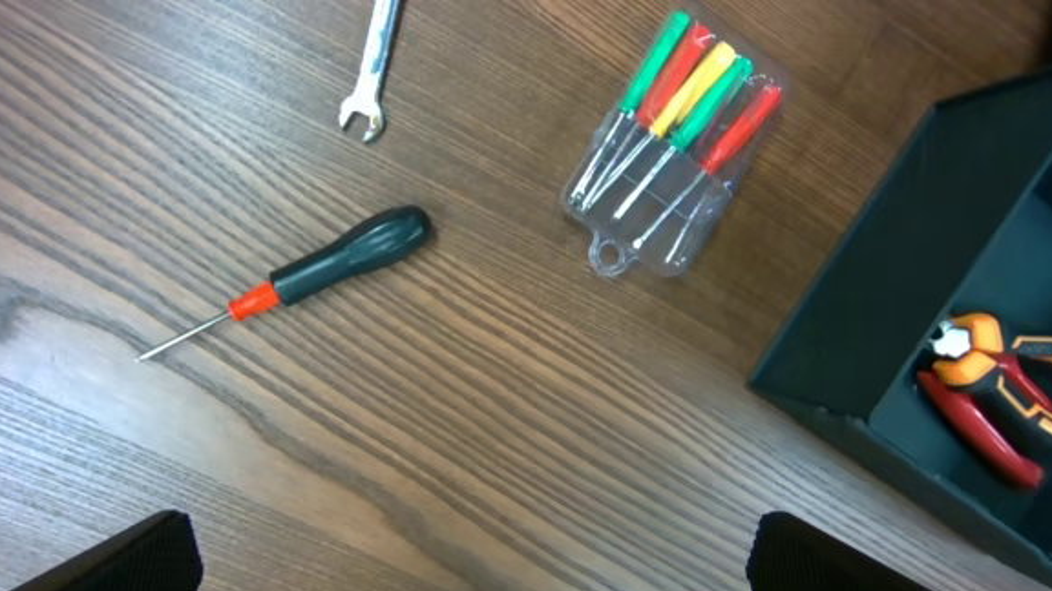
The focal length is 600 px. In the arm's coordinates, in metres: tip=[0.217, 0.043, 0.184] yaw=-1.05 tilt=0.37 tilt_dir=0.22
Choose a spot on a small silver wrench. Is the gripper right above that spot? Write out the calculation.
Small silver wrench: at (362, 103)
Spot straight below the gripper: (431, 358)
Offset right in the picture ≈ -0.032 m
Offset up in the picture ≈ 0.120 m
Picture right, in the arm's axes = (cos(yaw), sin(yaw)) = (cos(-1.05), sin(-1.05)) = (0.498, -0.867)
Picture up, in the arm's axes = (-sin(yaw), cos(yaw)) = (0.867, 0.498)
Move = offset right × picture right + offset up × picture up = -0.032 × (0.498, -0.867) + 0.120 × (0.867, 0.498) = (0.088, 0.088) m
Target = tip + move = (0.217, 0.043) + (0.088, 0.088) = (0.305, 0.131) m
Length of the move = √(0.088² + 0.088²) = 0.124 m
Lined up (within 0.02 m)? 0.124 ≥ 0.02, so no
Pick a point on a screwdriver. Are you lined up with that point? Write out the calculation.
Screwdriver: at (391, 234)
Spot straight below the gripper: (431, 358)
Offset right in the picture ≈ -0.018 m
Offset up in the picture ≈ 0.059 m
Picture right, in the arm's axes = (cos(yaw), sin(yaw)) = (cos(-1.05), sin(-1.05)) = (0.498, -0.867)
Picture up, in the arm's axes = (-sin(yaw), cos(yaw)) = (0.867, 0.498)
Move = offset right × picture right + offset up × picture up = -0.018 × (0.498, -0.867) + 0.059 × (0.867, 0.498) = (0.042, 0.045) m
Target = tip + move = (0.217, 0.043) + (0.042, 0.045) = (0.259, 0.088) m
Length of the move = √(0.042² + 0.045²) = 0.062 m
Lined up (within 0.02 m)? 0.062 ≥ 0.02, so no
